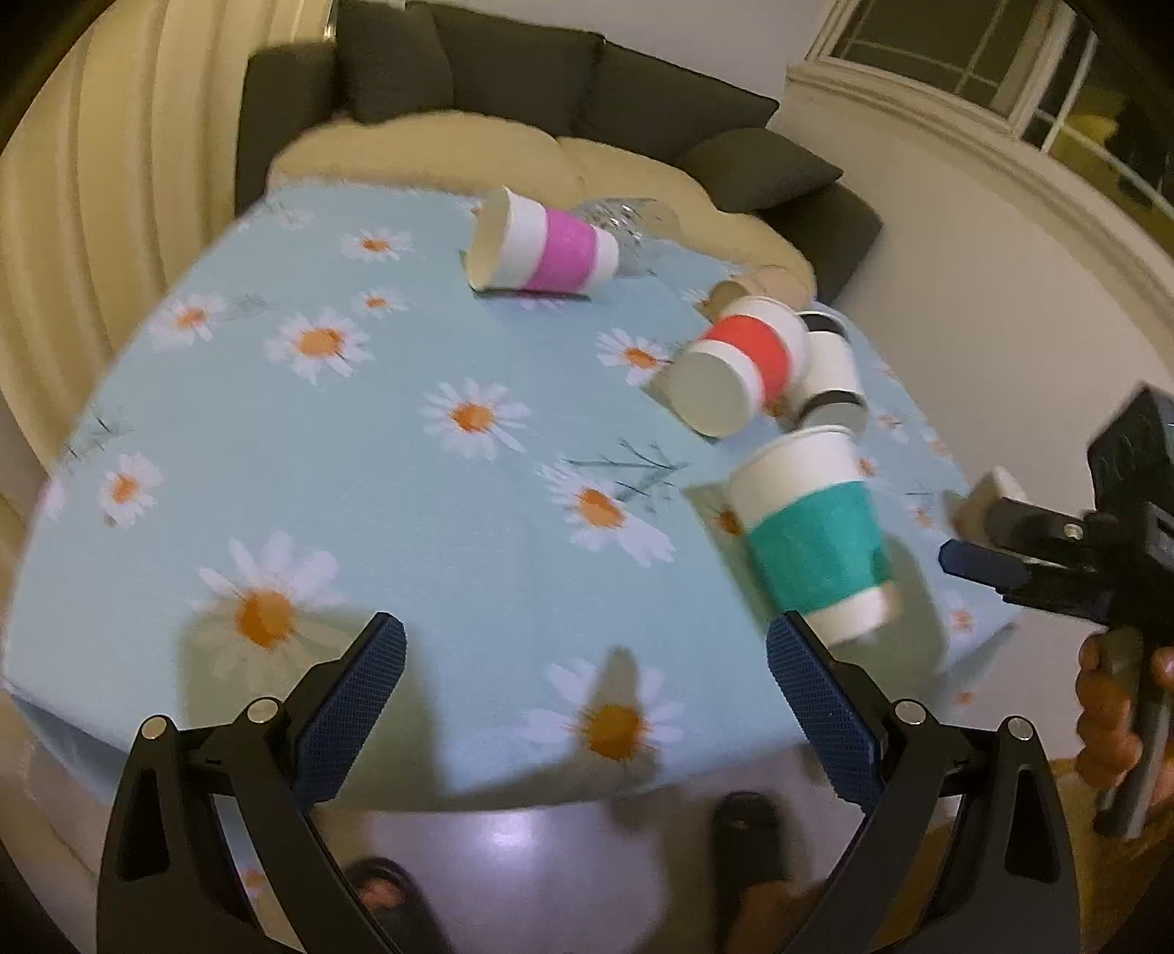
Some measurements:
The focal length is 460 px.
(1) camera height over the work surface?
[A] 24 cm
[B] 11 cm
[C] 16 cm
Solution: [C]
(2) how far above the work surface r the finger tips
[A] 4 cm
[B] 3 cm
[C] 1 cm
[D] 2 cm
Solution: [A]
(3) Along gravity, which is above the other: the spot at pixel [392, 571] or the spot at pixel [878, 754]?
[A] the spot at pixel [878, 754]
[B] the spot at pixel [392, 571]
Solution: [A]
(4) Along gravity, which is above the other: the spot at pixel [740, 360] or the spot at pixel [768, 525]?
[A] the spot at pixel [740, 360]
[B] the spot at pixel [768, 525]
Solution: [A]
